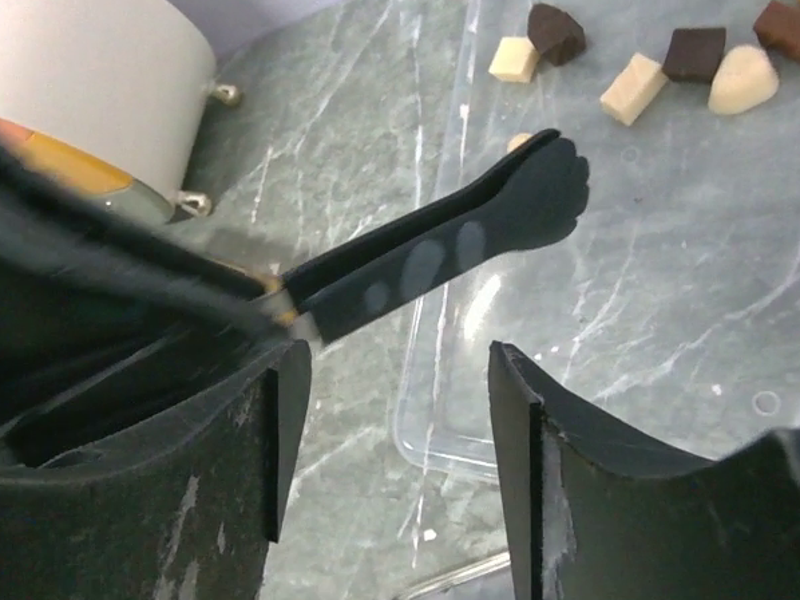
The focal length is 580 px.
depth of the chocolate at pixel (x=696, y=51) (cm):
31
the chocolate at pixel (x=696, y=51) est. width (cm):
3
